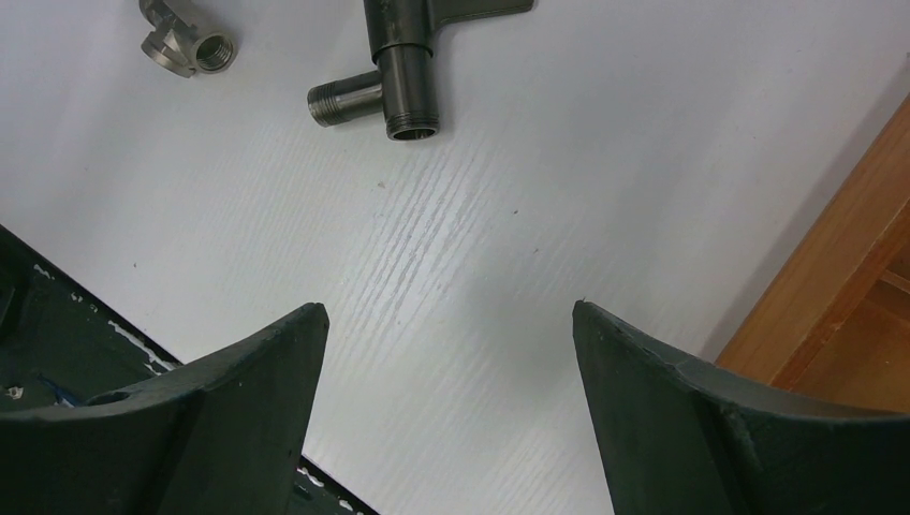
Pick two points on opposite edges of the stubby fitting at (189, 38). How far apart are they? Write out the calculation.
Physical size ≈ 4.4 cm
Edges: (145, 38), (232, 38)
Size in the image = 232 − 145 = 87 px
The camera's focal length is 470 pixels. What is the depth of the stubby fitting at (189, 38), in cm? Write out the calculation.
Distance = focal length × physical size / size in the image = 470 × 4.4 / 87 = 23.8 cm
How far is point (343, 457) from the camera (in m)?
0.246
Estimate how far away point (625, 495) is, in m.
0.105
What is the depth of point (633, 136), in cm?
20.6
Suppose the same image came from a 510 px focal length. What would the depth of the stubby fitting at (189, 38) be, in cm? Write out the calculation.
Distance = focal length × physical size / size in the image = 510 × 4.4 / 87 = 25.8 cm
